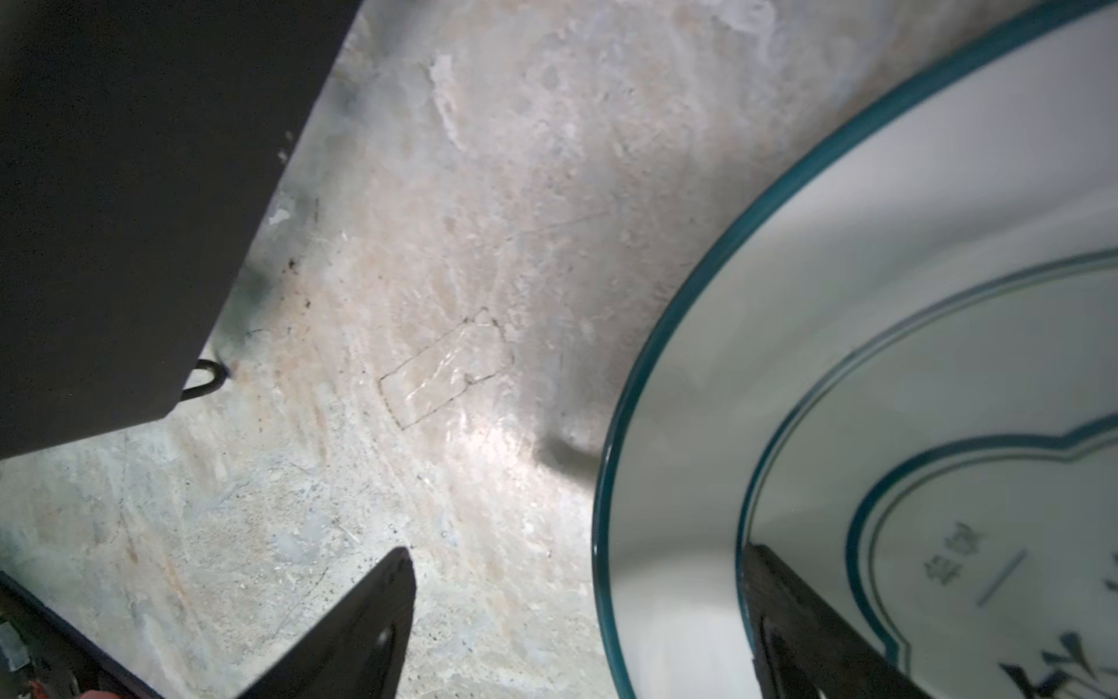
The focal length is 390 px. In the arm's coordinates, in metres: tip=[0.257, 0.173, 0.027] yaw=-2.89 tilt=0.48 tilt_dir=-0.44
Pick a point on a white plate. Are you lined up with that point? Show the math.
White plate: pixel (867, 409)
Spot straight below the gripper: (586, 539)
Gap right in the picture ≈ 0.061 m
Gap up in the picture ≈ 0.037 m
Picture right, in the arm's axes = (cos(yaw), sin(yaw)) = (cos(-2.89), sin(-2.89)) = (-0.969, -0.249)
Picture up, in the arm's axes = (-sin(yaw), cos(yaw)) = (0.249, -0.969)
Move = gap right × picture right + gap up × picture up = 0.061 × (-0.969, -0.249) + 0.037 × (0.249, -0.969) = (-0.050, -0.051) m
Goal = tip + move = (0.257, 0.173) + (-0.050, -0.051) = (0.207, 0.122) m
Distance to move = √((-0.050)² + (-0.051)²) = 0.071 m
Lined up (within 0.02 m)? 0.071 ≥ 0.02, so no
